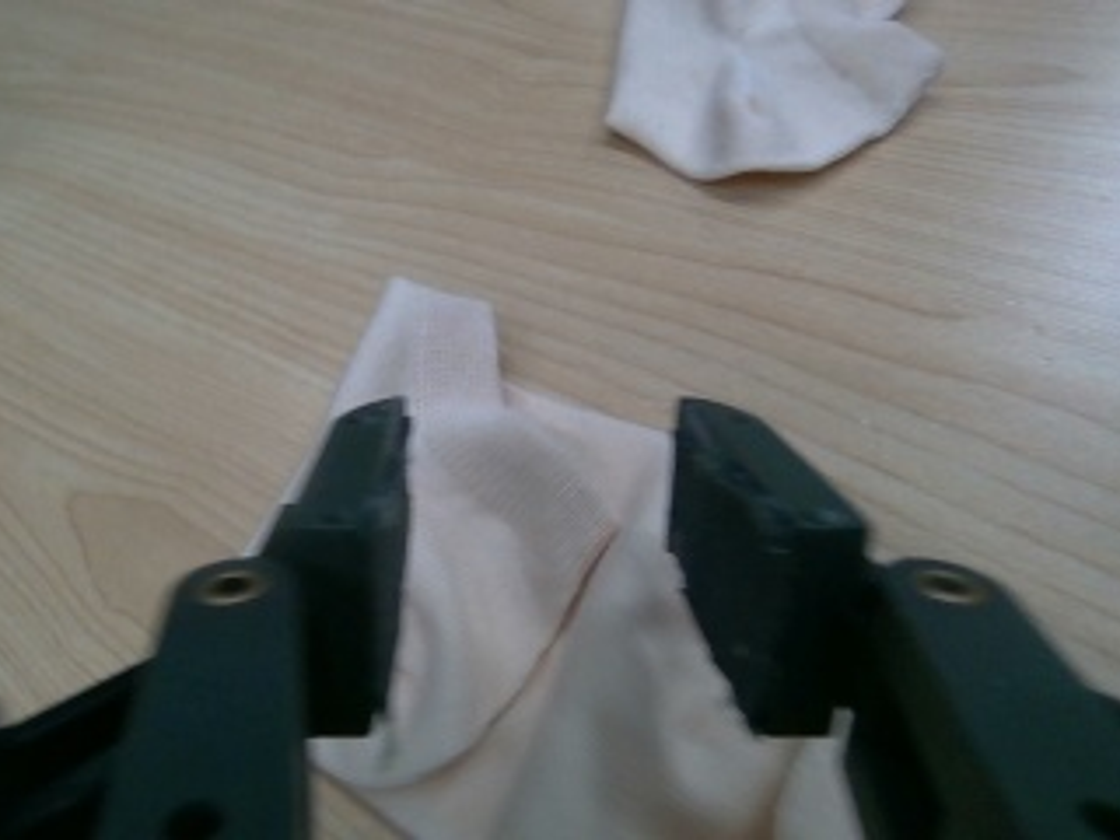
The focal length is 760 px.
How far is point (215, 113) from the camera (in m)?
0.266
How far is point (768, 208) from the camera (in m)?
0.185
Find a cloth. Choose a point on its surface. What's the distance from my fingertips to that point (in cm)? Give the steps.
Where the fingertips would meet: at (541, 463), depth ≈ 11.2 cm
Cloth: at (764, 82), depth ≈ 20.0 cm
Ahead = object depth − fingertip depth = 20.0 − 11.2 = 8.8 cm
Right of the fingertips ≈ 6.6 cm
Down from the fingertips ≈ -9.6 cm
Straight-line distance = √(ahead² + right² + down²) = √(8.8² + 6.6² + (-9.6)²) = 14.6 cm
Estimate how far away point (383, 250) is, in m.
0.202
